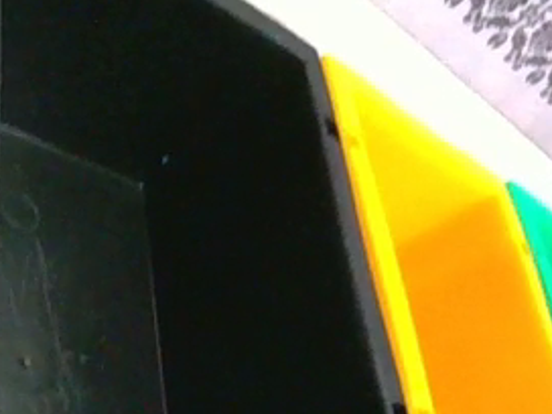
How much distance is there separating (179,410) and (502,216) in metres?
0.154

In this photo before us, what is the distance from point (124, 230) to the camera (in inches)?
10.29

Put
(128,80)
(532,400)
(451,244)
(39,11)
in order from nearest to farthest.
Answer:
(39,11), (128,80), (532,400), (451,244)

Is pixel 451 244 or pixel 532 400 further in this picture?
pixel 451 244

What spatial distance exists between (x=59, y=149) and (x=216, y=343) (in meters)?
0.086

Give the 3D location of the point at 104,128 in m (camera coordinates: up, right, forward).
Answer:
(0.024, -0.055, 0.257)

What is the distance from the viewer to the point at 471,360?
0.301 metres

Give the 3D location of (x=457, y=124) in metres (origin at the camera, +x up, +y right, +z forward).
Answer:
(0.057, 0.129, 0.586)

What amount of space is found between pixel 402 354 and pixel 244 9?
0.105 meters

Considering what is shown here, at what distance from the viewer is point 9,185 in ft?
0.774

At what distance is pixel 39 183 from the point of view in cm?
24.6

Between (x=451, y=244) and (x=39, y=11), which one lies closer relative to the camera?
(x=39, y=11)

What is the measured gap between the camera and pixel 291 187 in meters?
0.220

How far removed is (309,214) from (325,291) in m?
0.023

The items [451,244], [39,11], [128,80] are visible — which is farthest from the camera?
[451,244]

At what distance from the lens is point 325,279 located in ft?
0.665

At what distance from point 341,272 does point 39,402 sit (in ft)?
0.283

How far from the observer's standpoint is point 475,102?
64.7 cm

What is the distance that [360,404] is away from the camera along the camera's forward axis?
18.7cm

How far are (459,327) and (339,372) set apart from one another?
0.128m

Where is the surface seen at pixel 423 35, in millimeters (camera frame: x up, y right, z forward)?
(122, 106, 604)

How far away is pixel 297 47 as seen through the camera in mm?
241
